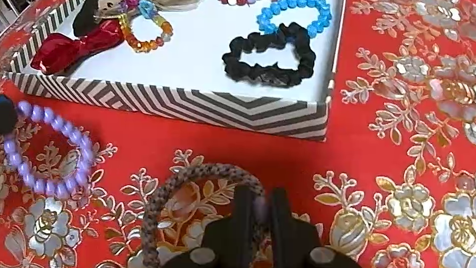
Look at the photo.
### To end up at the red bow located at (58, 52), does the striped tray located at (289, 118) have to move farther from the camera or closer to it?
farther

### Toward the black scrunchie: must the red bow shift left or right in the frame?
right

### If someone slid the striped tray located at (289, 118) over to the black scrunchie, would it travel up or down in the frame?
up

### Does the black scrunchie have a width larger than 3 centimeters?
Yes.

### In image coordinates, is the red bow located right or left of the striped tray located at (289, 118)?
left

